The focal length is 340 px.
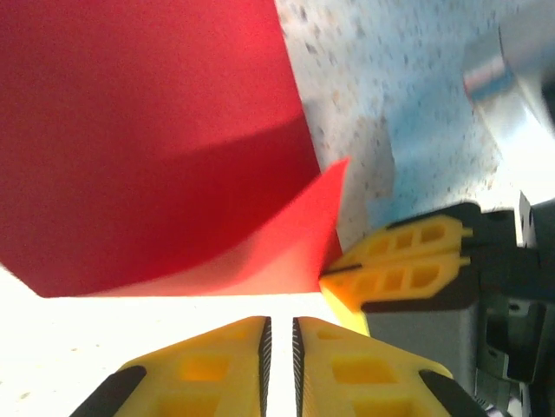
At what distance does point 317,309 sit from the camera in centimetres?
16.6

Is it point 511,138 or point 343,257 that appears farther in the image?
point 343,257

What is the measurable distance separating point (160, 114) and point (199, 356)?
0.07m

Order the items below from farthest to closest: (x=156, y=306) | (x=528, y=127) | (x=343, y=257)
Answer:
(x=343, y=257)
(x=156, y=306)
(x=528, y=127)

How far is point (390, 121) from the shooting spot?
0.14m

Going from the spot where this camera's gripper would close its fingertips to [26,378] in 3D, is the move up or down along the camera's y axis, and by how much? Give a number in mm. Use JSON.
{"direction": "down", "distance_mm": 20}

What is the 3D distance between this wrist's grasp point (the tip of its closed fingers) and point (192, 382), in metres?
0.04

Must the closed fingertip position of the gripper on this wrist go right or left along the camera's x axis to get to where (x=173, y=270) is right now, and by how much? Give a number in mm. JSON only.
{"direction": "left", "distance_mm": 37}

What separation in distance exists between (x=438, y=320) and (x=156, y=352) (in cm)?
8.1

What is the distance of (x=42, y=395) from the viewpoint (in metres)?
0.11

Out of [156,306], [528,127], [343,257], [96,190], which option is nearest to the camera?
[528,127]

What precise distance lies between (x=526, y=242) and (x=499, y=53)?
0.08 meters

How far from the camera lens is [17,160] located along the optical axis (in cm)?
8.3

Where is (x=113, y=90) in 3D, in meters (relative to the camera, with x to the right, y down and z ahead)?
(-0.043, -0.031, 0.087)

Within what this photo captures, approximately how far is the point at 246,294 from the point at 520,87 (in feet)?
0.36

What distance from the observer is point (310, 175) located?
0.425 feet

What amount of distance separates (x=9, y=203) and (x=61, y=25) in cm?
4.6

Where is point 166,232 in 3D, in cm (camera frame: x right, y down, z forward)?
(-3.6, 0.8, 10.9)

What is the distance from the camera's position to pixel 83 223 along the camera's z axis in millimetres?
96

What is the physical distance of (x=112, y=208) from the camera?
0.322 ft

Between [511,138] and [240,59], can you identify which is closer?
[511,138]

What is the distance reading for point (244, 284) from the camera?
0.14 m

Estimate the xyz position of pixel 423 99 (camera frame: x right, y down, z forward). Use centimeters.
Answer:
(6.3, -4.7, 14.5)

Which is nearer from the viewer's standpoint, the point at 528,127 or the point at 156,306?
the point at 528,127

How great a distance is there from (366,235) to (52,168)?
12.8 centimetres

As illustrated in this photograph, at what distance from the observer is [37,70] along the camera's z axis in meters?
0.08

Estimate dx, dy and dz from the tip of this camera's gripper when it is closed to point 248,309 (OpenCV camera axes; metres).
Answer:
(-0.014, 0.009, 0.049)
